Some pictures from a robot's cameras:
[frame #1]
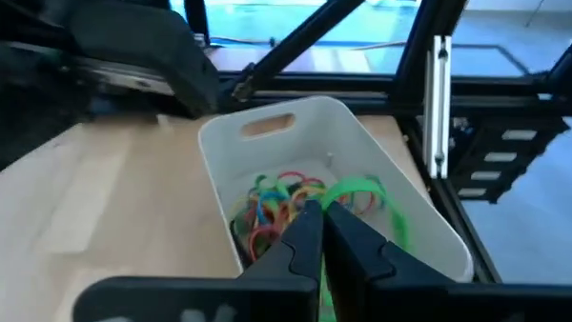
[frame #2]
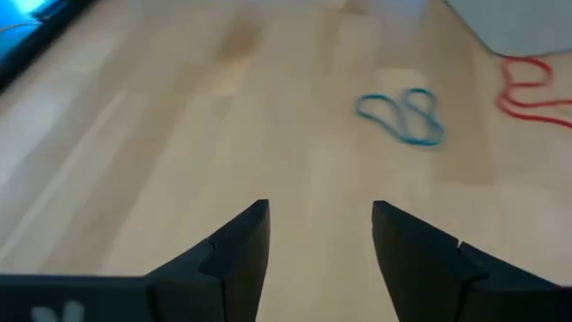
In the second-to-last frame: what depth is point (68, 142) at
350 millimetres
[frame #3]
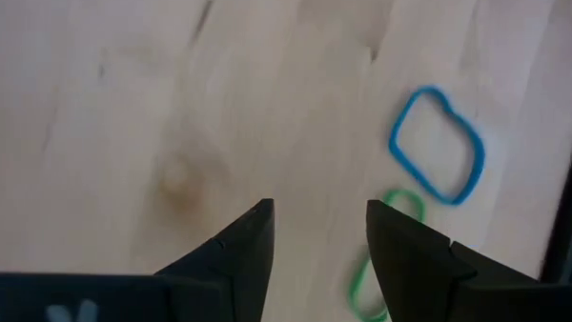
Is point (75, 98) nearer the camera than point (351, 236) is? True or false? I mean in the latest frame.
true
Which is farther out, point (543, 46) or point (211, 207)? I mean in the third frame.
point (543, 46)
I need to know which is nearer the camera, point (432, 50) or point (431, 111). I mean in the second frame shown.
point (431, 111)
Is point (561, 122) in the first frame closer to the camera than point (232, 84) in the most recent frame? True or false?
false
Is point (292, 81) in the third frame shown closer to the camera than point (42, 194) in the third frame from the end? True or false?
true
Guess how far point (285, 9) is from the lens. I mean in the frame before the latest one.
406 millimetres
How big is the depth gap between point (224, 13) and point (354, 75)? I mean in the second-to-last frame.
96 millimetres
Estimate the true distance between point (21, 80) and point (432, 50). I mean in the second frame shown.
484 millimetres
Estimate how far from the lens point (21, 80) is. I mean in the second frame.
372 millimetres
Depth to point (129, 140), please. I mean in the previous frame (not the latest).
297 millimetres
